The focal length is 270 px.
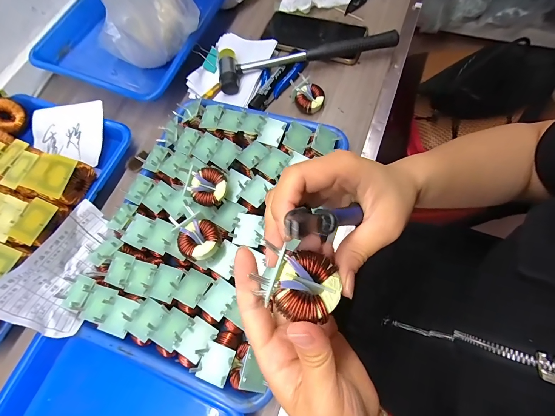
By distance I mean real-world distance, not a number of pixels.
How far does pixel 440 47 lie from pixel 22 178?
1.515 metres

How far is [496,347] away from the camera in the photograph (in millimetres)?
186

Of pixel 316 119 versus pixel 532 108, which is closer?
pixel 316 119

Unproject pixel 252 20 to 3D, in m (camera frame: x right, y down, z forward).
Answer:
(-0.049, -0.359, 0.526)

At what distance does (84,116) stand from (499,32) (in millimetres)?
1563

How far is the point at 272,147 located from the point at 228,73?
14.8cm

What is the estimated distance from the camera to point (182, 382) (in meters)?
0.269

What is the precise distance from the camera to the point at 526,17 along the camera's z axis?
1.083 meters

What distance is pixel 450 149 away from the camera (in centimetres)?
25.5

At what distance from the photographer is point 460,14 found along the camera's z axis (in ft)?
3.755

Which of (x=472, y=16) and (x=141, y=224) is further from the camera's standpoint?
(x=472, y=16)

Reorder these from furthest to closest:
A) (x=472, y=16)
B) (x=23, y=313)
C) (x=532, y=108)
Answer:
(x=472, y=16) → (x=532, y=108) → (x=23, y=313)

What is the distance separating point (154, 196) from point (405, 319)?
0.363m

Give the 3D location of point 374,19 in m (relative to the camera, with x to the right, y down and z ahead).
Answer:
(0.162, -0.314, 0.458)

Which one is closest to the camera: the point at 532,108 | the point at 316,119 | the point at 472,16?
the point at 316,119

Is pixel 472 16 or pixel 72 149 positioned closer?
pixel 72 149

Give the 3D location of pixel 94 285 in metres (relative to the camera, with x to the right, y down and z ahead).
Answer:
(-0.198, 0.084, 0.296)

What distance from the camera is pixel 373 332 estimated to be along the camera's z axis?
1.322 ft

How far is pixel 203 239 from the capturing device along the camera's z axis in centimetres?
27.6

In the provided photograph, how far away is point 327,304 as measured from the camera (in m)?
0.154

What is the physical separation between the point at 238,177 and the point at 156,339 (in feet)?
0.627

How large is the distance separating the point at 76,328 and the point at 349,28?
0.565 meters

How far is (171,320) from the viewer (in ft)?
0.920
